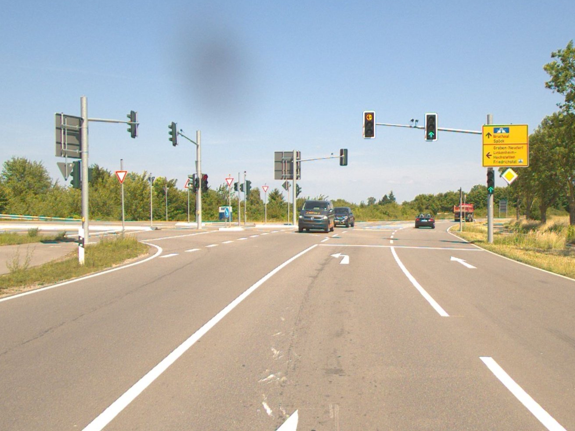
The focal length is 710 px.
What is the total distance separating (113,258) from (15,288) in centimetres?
768

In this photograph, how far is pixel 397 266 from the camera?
62.1 feet

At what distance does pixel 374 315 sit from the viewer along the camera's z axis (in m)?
10.2

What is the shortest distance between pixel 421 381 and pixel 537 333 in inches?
127

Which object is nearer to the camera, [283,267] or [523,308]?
[523,308]

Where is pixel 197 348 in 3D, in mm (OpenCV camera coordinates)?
(-975, 1387, 7879)

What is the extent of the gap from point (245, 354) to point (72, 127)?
2604cm

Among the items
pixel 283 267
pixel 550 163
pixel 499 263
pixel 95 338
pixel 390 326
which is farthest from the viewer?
pixel 550 163

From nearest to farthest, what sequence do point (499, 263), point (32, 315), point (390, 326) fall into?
point (390, 326) → point (32, 315) → point (499, 263)

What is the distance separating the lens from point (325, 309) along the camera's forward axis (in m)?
10.9

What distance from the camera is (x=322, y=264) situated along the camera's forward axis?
1968 cm

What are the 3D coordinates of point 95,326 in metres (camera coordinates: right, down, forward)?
(-2.50, 1.38, 9.50)

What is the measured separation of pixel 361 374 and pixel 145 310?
5.08m

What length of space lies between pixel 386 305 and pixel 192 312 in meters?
3.13

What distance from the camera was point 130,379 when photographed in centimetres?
641

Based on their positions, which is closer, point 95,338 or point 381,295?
point 95,338

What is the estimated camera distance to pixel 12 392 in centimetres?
613

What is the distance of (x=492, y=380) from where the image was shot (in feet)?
20.9

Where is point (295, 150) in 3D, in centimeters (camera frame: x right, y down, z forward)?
(68, -521, 5939)

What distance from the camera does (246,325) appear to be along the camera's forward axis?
950cm

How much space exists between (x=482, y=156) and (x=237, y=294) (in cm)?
2454

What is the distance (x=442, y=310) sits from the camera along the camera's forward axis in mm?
10738
